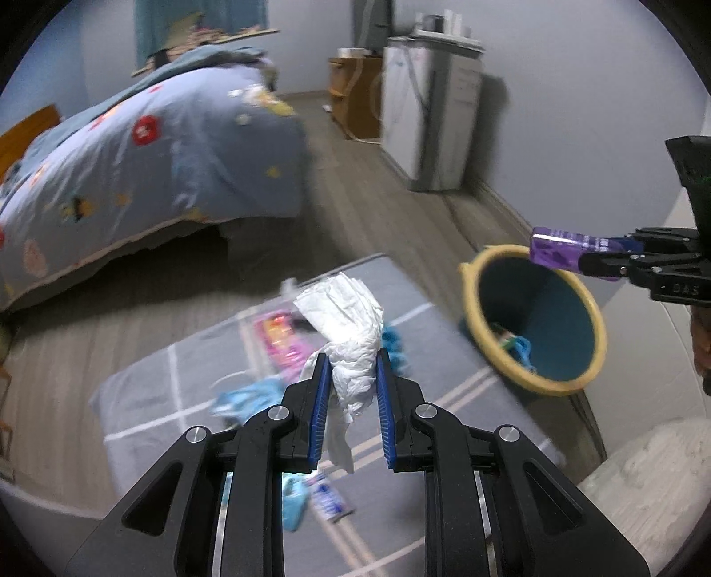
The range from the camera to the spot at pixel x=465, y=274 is 36.6 centimeters.
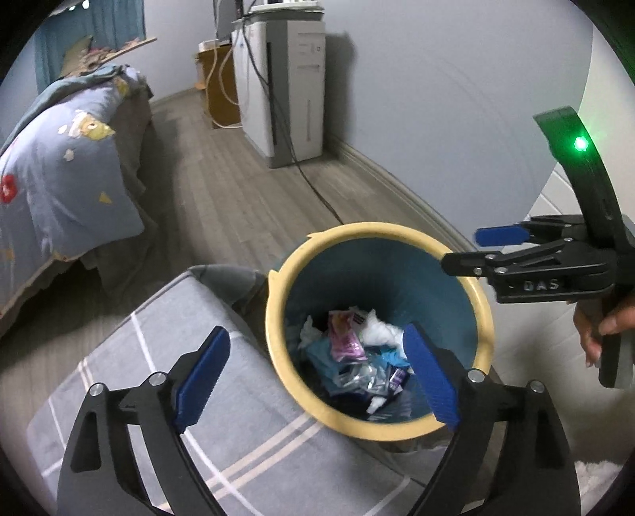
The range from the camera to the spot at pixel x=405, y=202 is 71.2 centimeters.
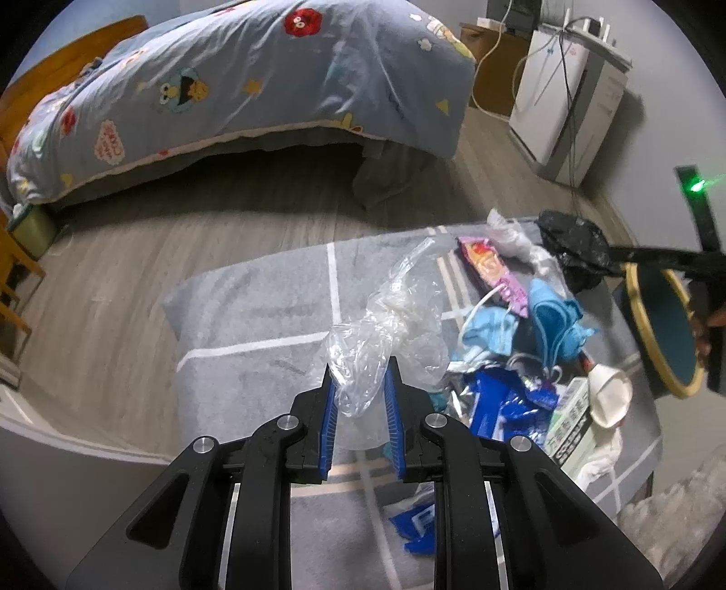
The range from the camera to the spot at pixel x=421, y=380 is 12.3 centimeters.
